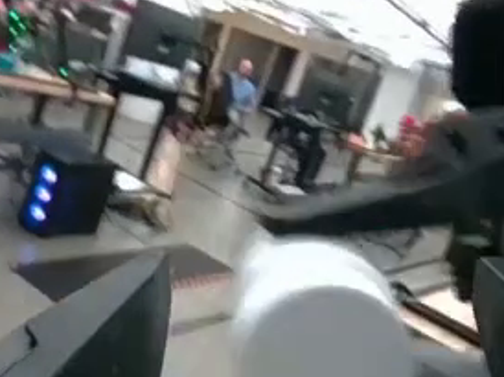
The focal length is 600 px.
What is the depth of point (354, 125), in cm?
602.3
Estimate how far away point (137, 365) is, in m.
0.09
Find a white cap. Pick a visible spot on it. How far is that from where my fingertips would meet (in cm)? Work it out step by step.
Where the fingertips would meet: pixel (333, 287), depth ≈ 11.0 cm
White cap: pixel (320, 335), depth ≈ 12.5 cm
Ahead = object depth − fingertip depth = 12.5 − 11.0 = 1.5 cm
Right of the fingertips ≈ -0.1 cm
Down from the fingertips ≈ 1.3 cm
Distance = √(ahead² + right² + down²) = √(1.5² + (-0.1)² + 1.3²) = 2.0 cm
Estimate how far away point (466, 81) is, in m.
0.21
